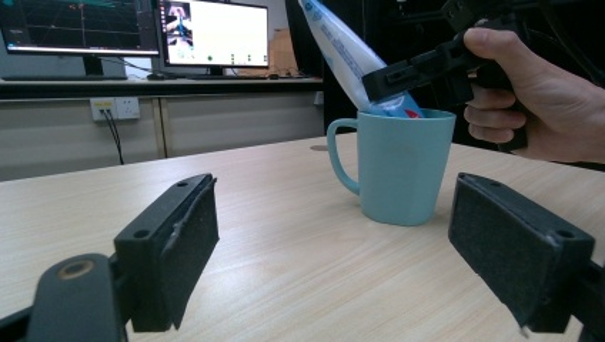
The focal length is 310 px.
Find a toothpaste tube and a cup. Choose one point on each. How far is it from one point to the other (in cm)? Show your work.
Toothpaste tube: pixel (351, 60), depth ≈ 28.9 cm
Cup: pixel (401, 144), depth ≈ 25.9 cm
Difference across the image ≈ 8.9 cm
Depth difference = 28.9 − 25.9 = 3.0 cm
Distance = √(difference across the image² + depth difference²) = √(8.9² + 3.0²) = 9.4 cm
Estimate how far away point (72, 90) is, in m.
1.037
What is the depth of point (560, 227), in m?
0.066
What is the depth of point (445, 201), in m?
0.342
